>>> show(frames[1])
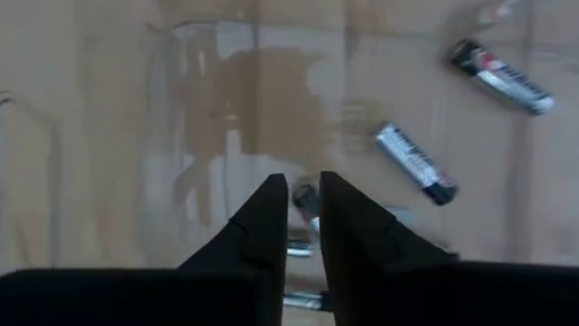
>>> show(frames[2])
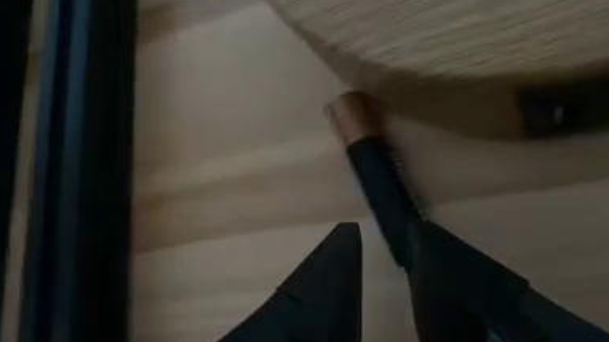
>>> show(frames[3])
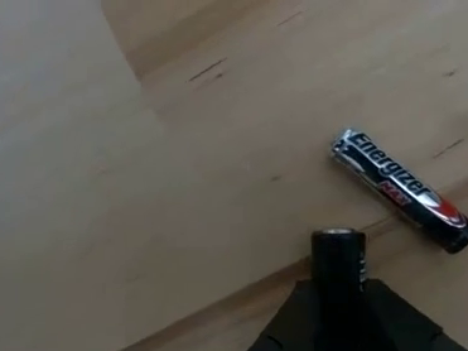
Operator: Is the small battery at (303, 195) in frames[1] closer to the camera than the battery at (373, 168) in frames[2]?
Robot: no
